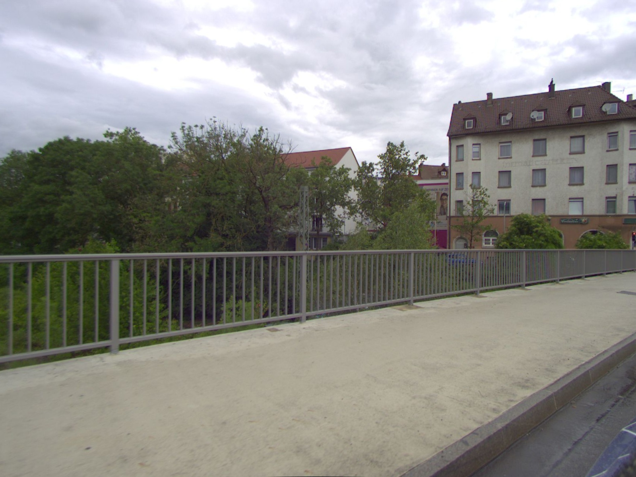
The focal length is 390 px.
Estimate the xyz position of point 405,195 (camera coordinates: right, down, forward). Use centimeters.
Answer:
(835, -395, 3767)

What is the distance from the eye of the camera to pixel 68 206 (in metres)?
43.5

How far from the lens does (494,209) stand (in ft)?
118

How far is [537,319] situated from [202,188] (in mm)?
28840

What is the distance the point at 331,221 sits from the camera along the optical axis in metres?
43.2

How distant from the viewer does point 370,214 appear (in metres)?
39.5

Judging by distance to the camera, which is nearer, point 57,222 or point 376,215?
point 376,215

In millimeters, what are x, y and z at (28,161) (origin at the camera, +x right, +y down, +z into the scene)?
(-35203, -9044, 47789)

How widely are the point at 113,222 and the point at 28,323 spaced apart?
13.0m

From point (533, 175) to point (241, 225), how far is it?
3148 cm

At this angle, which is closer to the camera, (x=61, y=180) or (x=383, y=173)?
(x=383, y=173)

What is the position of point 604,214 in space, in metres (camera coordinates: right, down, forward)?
(28.94, -2.37, 39.87)

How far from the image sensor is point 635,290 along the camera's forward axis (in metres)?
10.7

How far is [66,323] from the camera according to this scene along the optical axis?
93.2ft

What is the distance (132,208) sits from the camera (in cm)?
3978

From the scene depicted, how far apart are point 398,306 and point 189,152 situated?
77.6ft

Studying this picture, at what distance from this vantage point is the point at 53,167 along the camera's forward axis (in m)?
45.7

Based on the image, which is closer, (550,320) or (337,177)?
(550,320)

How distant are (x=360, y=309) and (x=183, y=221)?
65.6 ft

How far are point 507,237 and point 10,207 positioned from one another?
61.5m

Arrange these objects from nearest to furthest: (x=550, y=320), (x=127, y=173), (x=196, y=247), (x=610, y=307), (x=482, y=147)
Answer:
(x=610, y=307)
(x=550, y=320)
(x=196, y=247)
(x=127, y=173)
(x=482, y=147)

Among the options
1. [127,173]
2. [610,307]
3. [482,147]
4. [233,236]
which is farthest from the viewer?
[482,147]

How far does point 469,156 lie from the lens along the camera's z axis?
148ft
